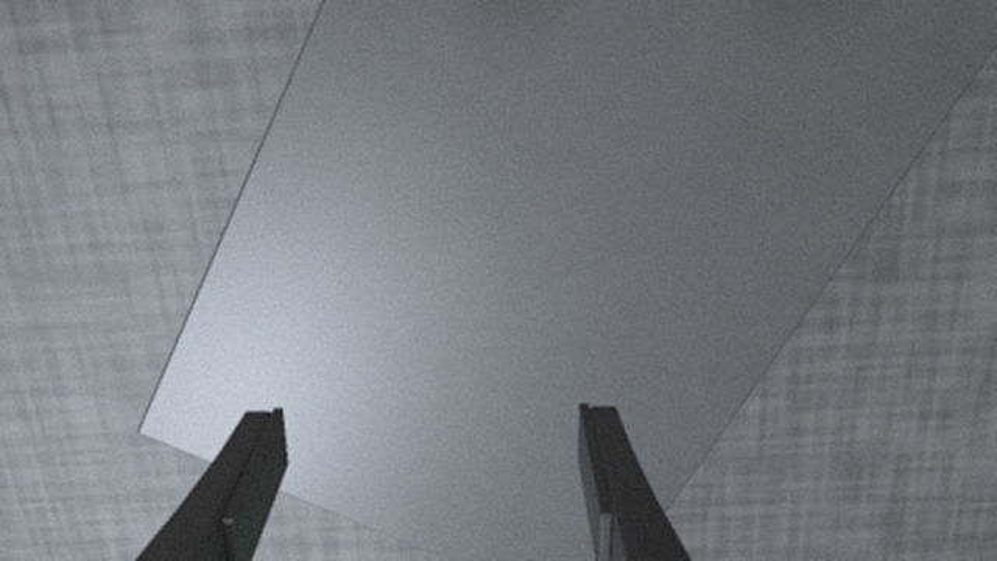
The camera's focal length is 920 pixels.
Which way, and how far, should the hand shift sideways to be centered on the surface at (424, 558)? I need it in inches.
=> left: 0.5
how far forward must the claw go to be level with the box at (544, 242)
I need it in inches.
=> 3.3
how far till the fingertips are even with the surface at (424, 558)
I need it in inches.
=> 4.4
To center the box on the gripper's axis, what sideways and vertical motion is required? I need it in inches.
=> right: 0.9 / up: 0.2
